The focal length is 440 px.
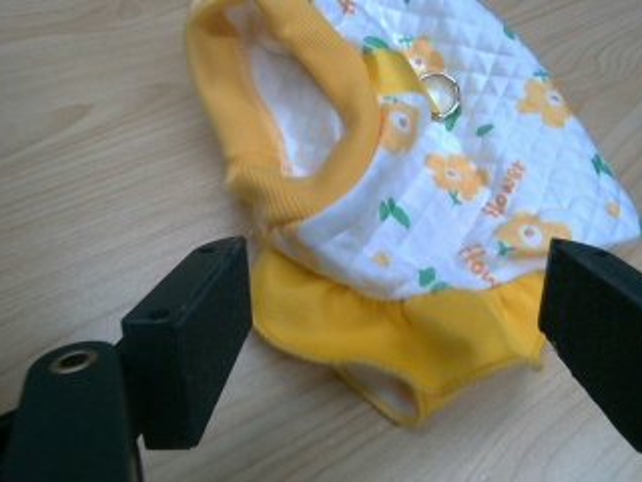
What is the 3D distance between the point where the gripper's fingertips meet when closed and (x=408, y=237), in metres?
0.050

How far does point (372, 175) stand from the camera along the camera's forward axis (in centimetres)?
15.3

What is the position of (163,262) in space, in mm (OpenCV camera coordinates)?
(-58, 8, 167)

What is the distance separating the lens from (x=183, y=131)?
0.198m

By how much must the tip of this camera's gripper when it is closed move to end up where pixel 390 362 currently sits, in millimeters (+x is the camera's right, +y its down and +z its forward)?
(3, 30, 22)

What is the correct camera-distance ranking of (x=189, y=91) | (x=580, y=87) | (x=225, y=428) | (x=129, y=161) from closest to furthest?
1. (x=225, y=428)
2. (x=129, y=161)
3. (x=189, y=91)
4. (x=580, y=87)

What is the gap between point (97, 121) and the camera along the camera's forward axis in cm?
19.5

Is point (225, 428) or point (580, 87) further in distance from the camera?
point (580, 87)

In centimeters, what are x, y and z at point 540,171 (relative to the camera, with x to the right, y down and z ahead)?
(9.2, -2.9, 17.5)

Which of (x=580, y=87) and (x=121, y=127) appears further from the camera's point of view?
(x=580, y=87)

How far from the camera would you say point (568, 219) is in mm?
161

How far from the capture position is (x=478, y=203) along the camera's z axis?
0.585 feet

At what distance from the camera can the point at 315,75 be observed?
0.175 metres

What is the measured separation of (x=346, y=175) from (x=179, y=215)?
0.233 ft

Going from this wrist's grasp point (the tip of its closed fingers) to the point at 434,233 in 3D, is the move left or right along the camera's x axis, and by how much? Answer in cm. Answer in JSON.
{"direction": "right", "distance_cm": 2.5}

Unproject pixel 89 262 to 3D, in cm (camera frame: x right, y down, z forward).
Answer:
(-8.4, 0.8, 16.4)

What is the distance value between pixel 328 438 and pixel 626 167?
207 millimetres

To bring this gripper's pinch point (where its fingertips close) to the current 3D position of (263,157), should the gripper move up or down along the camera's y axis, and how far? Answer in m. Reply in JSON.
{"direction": "up", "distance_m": 0.039}

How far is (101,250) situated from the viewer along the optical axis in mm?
167

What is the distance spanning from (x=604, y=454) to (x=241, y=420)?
131 mm

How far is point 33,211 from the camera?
0.562 feet

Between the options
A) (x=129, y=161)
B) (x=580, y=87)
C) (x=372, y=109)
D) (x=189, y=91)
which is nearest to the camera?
(x=372, y=109)

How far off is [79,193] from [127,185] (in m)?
0.017

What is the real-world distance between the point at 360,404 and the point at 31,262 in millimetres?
127

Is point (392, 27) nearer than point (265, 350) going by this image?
No

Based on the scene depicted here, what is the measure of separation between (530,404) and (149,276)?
14.8cm

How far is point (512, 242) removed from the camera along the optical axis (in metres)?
0.156
